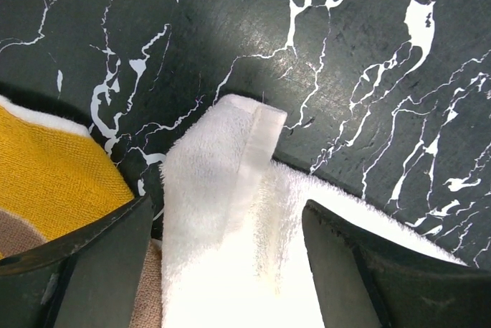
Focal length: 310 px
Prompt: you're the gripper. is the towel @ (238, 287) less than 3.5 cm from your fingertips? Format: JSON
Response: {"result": false}

